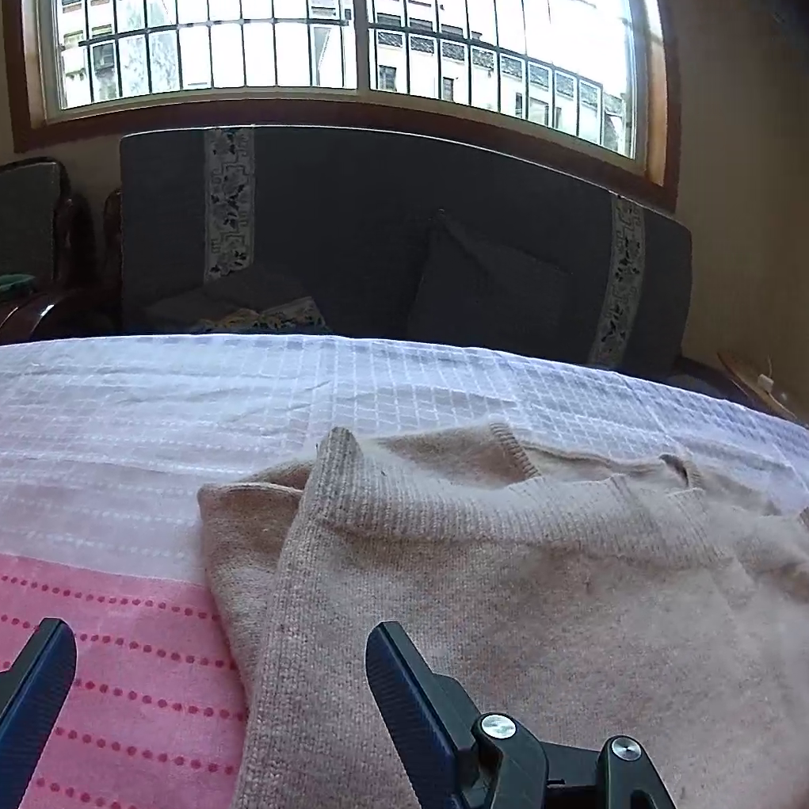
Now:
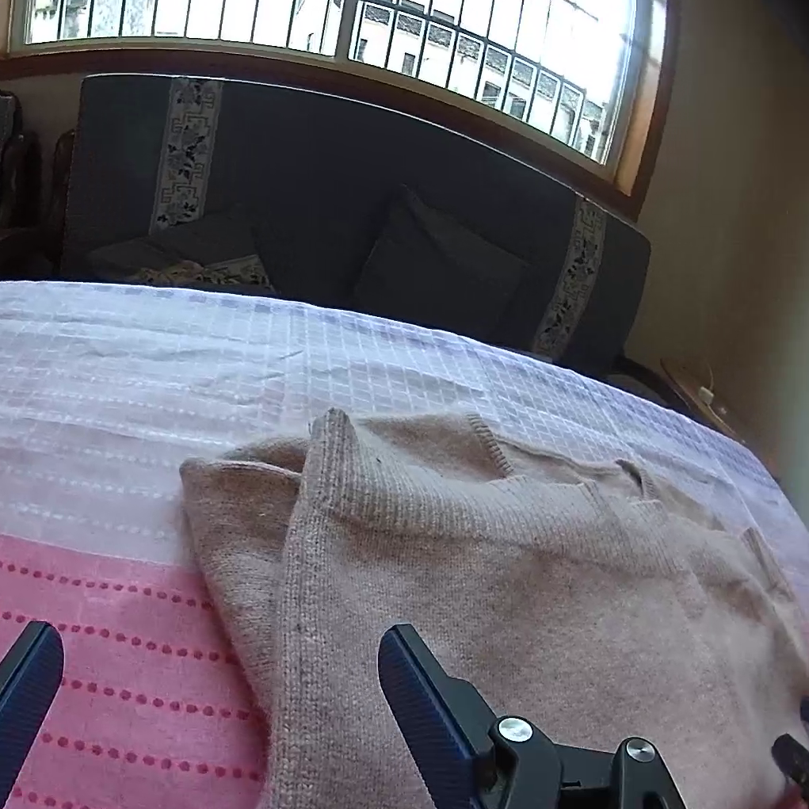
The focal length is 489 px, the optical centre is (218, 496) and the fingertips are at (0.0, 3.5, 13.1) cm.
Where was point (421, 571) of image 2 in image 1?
[421, 575]
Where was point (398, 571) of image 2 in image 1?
[397, 576]
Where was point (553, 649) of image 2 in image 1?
[567, 648]
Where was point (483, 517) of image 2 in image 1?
[489, 518]
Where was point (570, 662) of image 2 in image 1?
[586, 662]
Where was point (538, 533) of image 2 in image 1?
[550, 530]
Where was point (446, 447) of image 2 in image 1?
[468, 458]
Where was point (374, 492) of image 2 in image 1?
[373, 502]
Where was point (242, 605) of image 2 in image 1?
[240, 612]
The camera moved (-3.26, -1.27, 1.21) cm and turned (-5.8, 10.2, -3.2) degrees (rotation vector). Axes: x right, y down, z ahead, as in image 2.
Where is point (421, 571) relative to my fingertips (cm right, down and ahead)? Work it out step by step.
Same point in image 1: (421, 575)
Lens distortion: small
With the camera's turn undone = (421, 575) rotated by (5.8, -10.2, 3.2) degrees = (320, 530)
Parallax in x = 320 - 421 = -101 px
Pixels from centre = 320 - 218 = 102 px
Depth = (focal length * move right - pixels from centre * move ahead) / parallax = (489 * (-3.26) - 102 * 1.21) / (-101) = (-1594.14 - 123.42) / (-101) = -1717.56 / (-101) = 17.0 cm
Right of the camera ~ 7.6 cm
Down from the camera ~ 2.8 cm
From the fingertips = (right, down, depth) - fingertips = (7.6, 2.8, 17.0) - (0.0, 3.5, 13.1) = (7.6, -0.7, 3.9) cm
Between the fingers? no
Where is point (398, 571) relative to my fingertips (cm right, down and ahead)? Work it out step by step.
Same point in image 1: (397, 576)
Lens distortion: small
With the camera's turn undone = (397, 576) rotated by (5.8, -10.2, 3.2) degrees = (299, 530)
Parallax in x = 299 - 398 = -99 px
Pixels from centre = 299 - 218 = 81 px
Depth = (focal length * move right - pixels from centre * move ahead) / parallax = (489 * (-3.26) - 81 * 1.21) / (-99) = (-1594.14 - 98.01) / (-99) = -1692.15 / (-99) = 17.1 cm
Right of the camera ~ 6.7 cm
Down from the camera ~ 2.8 cm
From the fingertips = (right, down, depth) - fingertips = (6.7, 2.8, 17.1) - (0.0, 3.5, 13.1) = (6.7, -0.7, 4.0) cm
Between the fingers? no
